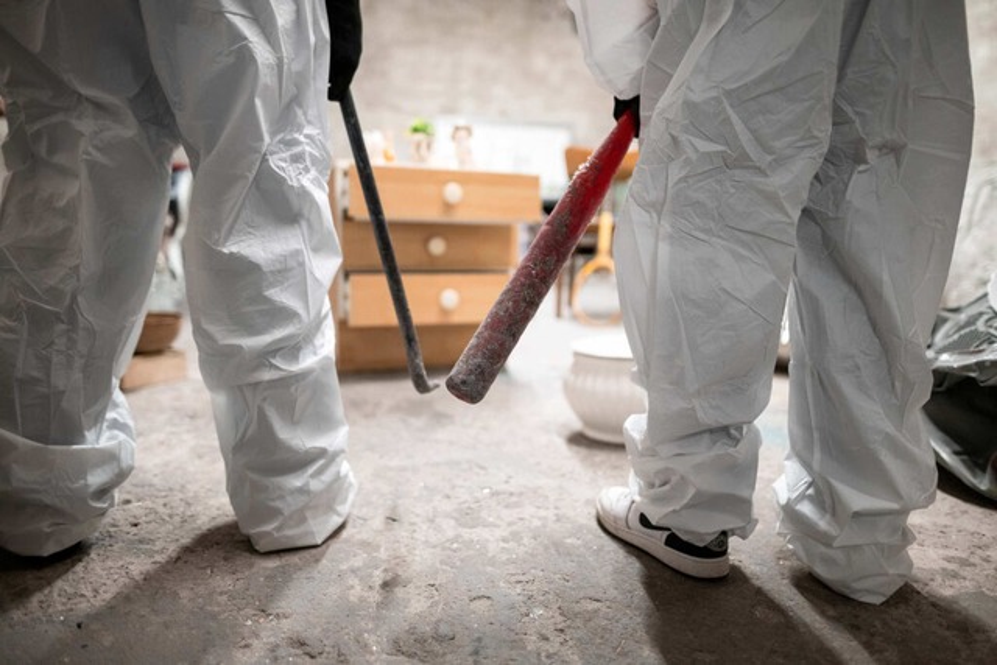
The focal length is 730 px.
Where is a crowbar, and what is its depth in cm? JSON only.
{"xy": [384, 246], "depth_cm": 139.9}
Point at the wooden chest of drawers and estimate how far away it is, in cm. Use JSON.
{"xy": [429, 259], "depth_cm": 236.3}
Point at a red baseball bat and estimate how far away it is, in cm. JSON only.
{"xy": [538, 268], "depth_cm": 110.7}
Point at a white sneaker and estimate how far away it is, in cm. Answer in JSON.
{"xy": [661, 538], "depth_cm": 116.1}
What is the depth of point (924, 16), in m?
0.979
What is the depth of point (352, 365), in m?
2.407
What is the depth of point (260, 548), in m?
1.167
